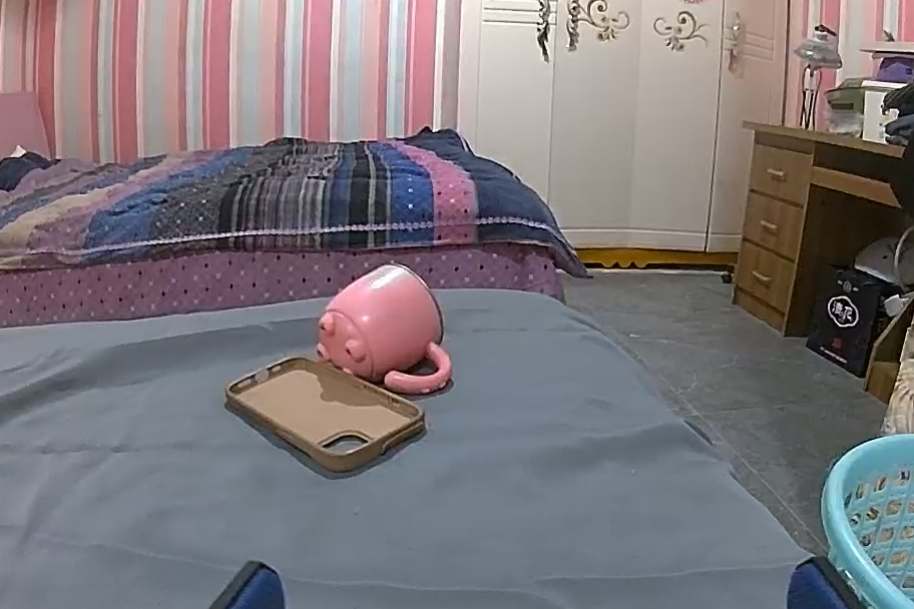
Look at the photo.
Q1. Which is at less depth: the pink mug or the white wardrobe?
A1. the pink mug

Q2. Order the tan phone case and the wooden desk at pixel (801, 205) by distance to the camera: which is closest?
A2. the tan phone case

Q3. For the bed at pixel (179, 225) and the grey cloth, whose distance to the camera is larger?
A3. the bed

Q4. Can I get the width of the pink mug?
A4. 9.5 cm

